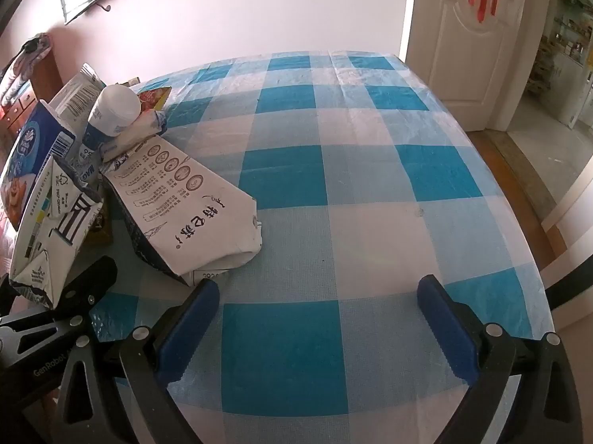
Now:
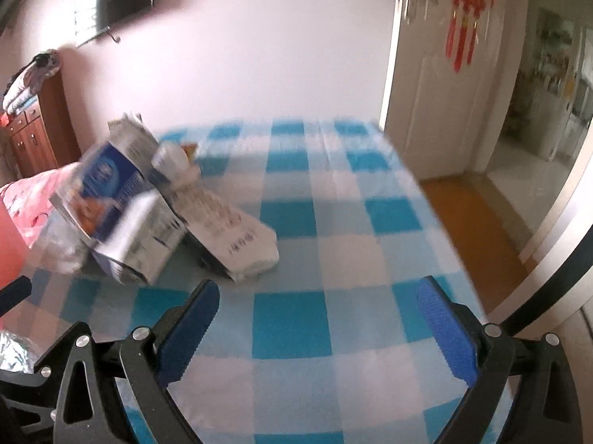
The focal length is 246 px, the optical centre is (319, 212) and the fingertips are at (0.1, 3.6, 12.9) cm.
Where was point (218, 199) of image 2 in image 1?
[178, 156]
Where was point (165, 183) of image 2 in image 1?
[106, 142]
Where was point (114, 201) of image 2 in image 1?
[34, 178]
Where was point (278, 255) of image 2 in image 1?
[260, 240]
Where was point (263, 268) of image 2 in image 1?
[235, 263]
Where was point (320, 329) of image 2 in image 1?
[329, 364]
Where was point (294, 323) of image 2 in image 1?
[287, 359]
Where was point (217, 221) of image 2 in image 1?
[170, 189]
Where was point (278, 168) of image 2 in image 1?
[273, 109]
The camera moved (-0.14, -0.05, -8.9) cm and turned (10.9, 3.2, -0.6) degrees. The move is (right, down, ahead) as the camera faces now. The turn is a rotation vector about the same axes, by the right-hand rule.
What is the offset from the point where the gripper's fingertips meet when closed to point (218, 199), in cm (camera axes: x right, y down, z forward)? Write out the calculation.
In image 1: (178, 156)
Lens distortion: too large to triangulate
Estimated depth ≈ 22.9 cm
Right of the camera ≈ -10.1 cm
Down from the camera ≈ -1.2 cm
Offset = (right, down, depth) − fingertips = (-10.1, -1.2, 22.9) − (0.1, 3.6, 12.9) = (-10.2, -4.8, 10.0) cm
Between the fingers? no
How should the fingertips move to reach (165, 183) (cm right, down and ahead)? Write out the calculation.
In image 1: (106, 142)
Lens distortion: too large to triangulate
Estimated depth ≈ 20.3 cm
Right of the camera ≈ -15.0 cm
Down from the camera ≈ -2.8 cm
Offset = (right, down, depth) − fingertips = (-15.0, -2.8, 20.3) − (0.1, 3.6, 12.9) = (-15.1, -6.4, 7.4) cm
Between the fingers? no
